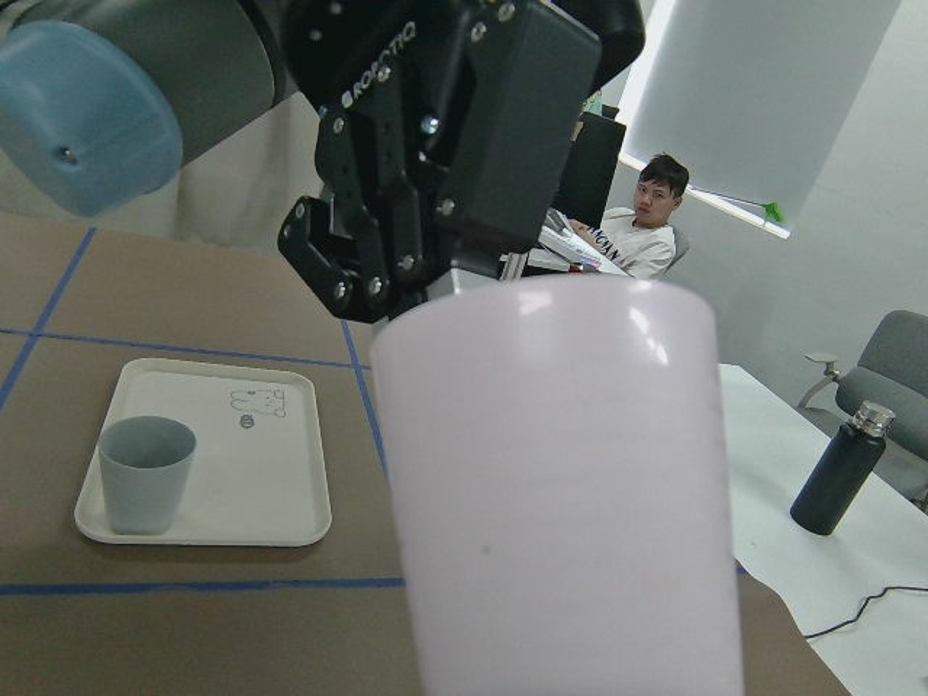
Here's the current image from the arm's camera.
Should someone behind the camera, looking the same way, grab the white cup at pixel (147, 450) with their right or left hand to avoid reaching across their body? left
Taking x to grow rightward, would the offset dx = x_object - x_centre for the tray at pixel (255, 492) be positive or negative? negative
